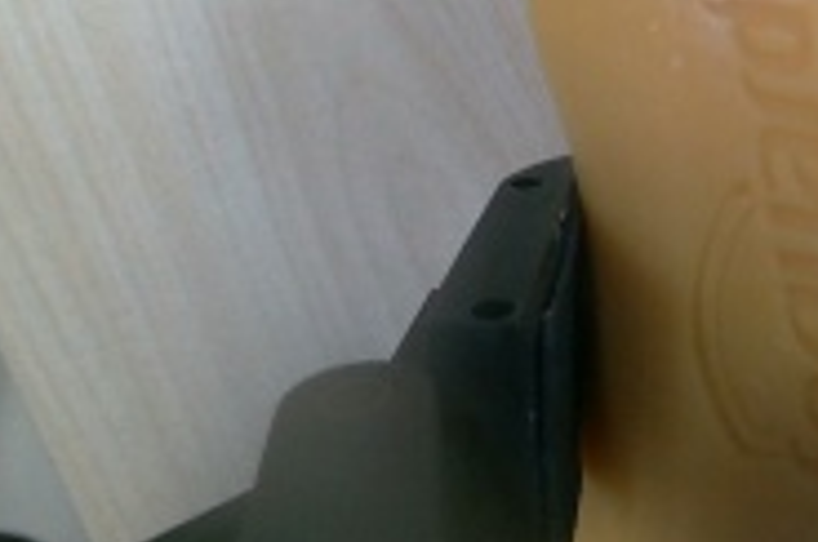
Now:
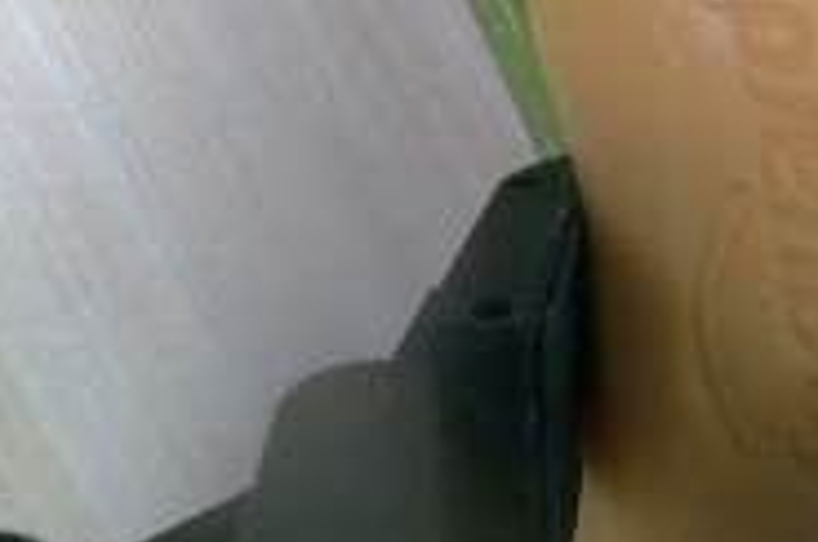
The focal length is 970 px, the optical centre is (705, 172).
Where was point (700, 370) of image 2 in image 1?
moved
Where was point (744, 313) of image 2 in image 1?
moved
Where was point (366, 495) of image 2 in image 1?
on the gripper
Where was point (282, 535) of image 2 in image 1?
on the gripper
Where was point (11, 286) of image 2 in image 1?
out of view
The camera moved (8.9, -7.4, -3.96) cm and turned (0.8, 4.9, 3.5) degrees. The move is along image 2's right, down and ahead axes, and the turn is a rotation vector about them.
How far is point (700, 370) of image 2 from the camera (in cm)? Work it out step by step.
In image 1: it moved, so can't triangulate
Depth by eye ≈ 8.1 cm
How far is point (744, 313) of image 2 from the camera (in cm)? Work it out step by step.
In image 1: it moved, so can't triangulate
Depth by eye ≈ 8.0 cm
